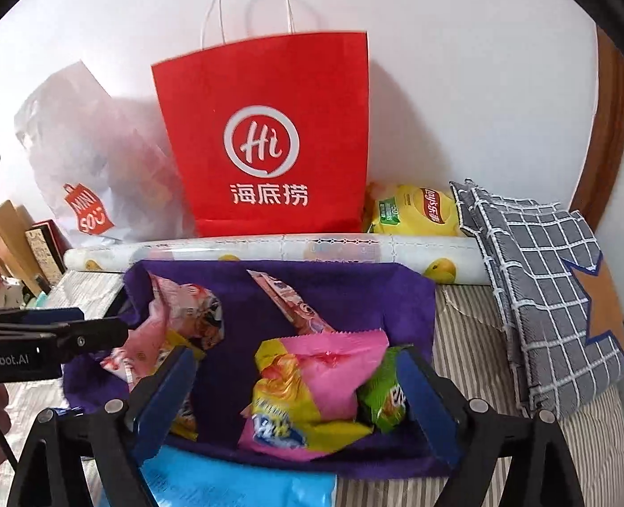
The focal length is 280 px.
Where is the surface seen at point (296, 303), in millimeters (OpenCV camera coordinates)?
(-15, 48, 263)

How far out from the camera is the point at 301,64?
210 mm

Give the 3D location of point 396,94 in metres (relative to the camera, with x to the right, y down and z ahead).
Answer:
(0.116, -0.218, 0.318)

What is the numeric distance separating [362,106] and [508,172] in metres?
0.308

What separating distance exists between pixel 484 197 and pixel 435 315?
0.156m

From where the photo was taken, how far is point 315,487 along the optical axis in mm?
113

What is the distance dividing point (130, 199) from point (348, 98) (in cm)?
29.5

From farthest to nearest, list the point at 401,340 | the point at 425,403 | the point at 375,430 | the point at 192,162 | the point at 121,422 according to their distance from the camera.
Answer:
1. the point at 192,162
2. the point at 401,340
3. the point at 375,430
4. the point at 425,403
5. the point at 121,422

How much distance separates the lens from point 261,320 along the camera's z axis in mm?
276

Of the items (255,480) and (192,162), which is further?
(192,162)

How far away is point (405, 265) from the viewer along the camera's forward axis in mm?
291

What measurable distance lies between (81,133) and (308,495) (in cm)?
42.0

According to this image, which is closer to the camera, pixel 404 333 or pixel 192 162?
pixel 404 333

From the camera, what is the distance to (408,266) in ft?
0.953

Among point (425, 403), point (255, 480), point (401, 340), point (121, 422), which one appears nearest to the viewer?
point (121, 422)

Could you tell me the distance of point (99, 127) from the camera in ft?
0.801

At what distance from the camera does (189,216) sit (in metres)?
0.386

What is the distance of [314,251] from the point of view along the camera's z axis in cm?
30.0

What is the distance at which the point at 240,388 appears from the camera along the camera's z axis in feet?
0.708

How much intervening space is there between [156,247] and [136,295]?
0.225 feet

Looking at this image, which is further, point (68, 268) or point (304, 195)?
point (68, 268)

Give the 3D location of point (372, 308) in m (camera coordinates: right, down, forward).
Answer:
(0.064, 0.056, 0.277)

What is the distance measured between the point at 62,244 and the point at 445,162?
950mm
